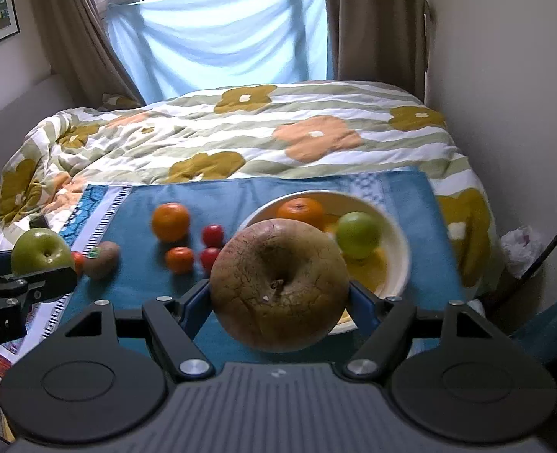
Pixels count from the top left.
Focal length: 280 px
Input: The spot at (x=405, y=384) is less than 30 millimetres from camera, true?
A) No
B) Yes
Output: A
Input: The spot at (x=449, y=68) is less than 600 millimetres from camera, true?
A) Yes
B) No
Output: B
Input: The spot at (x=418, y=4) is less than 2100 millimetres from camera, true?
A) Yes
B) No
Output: A
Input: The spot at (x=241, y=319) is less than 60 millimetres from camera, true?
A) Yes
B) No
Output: B
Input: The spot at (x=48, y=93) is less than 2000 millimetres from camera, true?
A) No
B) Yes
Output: B
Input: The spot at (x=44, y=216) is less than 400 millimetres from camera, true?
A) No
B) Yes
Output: A
